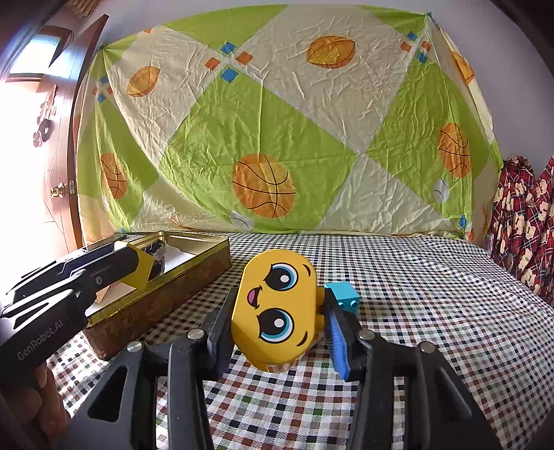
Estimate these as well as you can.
Query: If a sensor reports each object's distance from the lens in meters, which reading would be higher, the blue toy cube near (347,297) or the yellow face block near (274,313)?
Result: the blue toy cube
Query: Of the statements the blue toy cube near (347,297) is nearer or the yellow face block near (274,313) is nearer, regarding closeness to the lens, which one holds?
Result: the yellow face block is nearer
